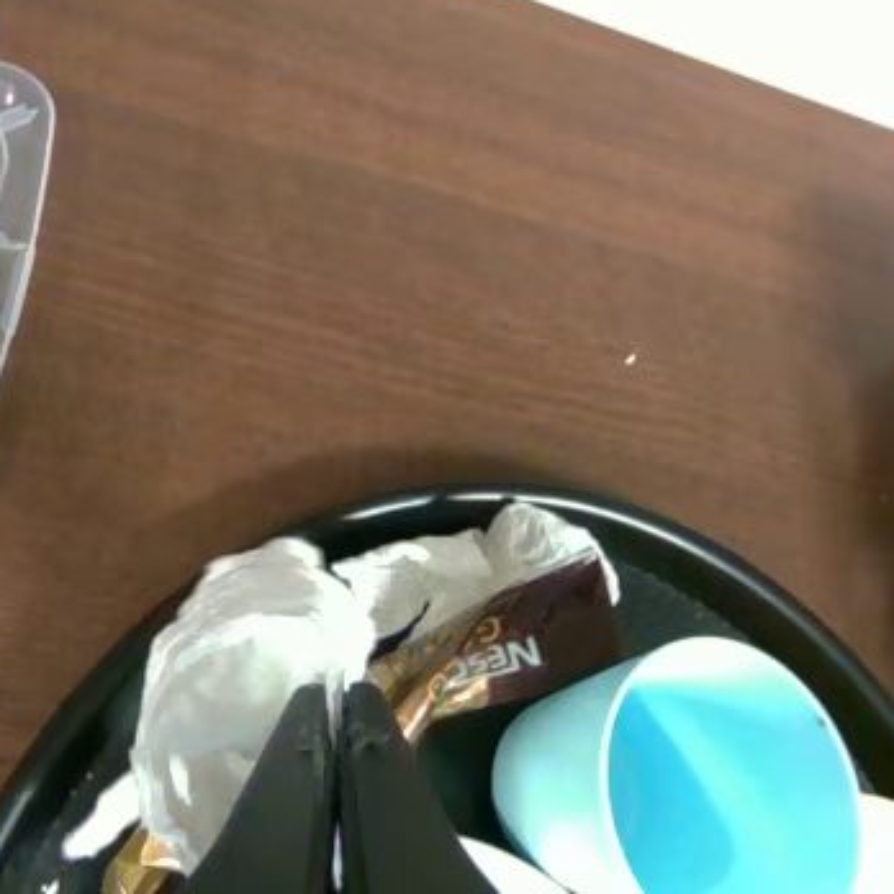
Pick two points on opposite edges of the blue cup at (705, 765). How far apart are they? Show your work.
Real size ≈ 9.9 cm
Edges: (494, 765), (851, 765)
Size in the image = 851 - 494 = 357 px
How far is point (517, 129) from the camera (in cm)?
40.3
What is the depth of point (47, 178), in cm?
32.0
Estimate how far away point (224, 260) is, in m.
0.328
